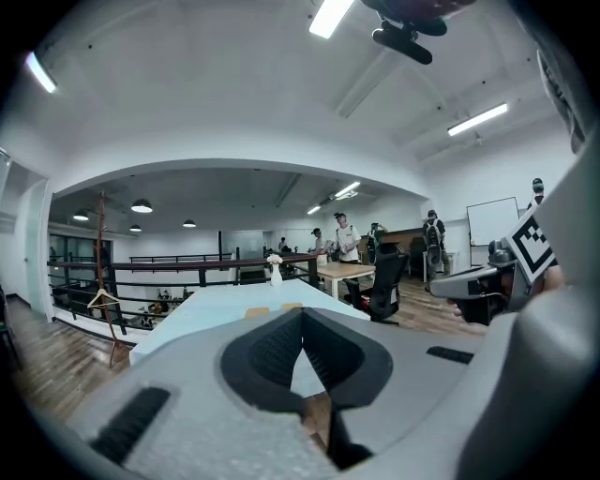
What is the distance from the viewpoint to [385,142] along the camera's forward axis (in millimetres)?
2521

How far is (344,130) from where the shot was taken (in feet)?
6.941

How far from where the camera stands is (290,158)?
1.660 meters

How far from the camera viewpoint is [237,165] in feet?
5.071

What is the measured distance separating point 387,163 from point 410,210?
218.3cm

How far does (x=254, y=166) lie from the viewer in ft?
5.336

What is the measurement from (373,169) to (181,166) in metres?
2.908

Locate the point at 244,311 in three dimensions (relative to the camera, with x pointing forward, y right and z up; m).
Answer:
(0.716, -0.315, -0.411)

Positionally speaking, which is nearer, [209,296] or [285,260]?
[209,296]

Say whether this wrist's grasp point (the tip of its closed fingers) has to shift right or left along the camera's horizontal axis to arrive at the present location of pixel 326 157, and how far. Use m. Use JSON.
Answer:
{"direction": "right", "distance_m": 0.378}

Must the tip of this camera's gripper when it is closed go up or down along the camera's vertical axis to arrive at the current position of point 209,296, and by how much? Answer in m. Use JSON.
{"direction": "down", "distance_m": 0.389}

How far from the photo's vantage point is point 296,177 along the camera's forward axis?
4399 mm

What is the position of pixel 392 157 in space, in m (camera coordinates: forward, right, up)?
(2.519, 2.015, 1.799)

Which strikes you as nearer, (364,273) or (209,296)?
(209,296)

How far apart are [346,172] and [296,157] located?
2.570 ft

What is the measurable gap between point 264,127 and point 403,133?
3.065 metres

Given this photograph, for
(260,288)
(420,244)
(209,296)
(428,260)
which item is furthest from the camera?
(420,244)

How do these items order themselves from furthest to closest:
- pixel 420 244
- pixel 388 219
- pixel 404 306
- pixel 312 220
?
pixel 312 220 → pixel 388 219 → pixel 420 244 → pixel 404 306

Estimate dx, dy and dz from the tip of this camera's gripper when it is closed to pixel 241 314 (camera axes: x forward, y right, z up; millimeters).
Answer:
(567, -324, -354)

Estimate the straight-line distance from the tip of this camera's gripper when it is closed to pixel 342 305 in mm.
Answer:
748

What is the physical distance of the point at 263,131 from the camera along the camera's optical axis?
62.80 inches

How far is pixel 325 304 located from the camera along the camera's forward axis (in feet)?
2.579

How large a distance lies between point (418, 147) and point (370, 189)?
2.155 metres

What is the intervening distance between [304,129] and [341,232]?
1.888 m

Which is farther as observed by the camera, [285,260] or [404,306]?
[404,306]

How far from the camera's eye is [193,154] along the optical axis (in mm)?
1256

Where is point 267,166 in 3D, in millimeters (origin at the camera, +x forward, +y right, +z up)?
(1657, -412, 924)
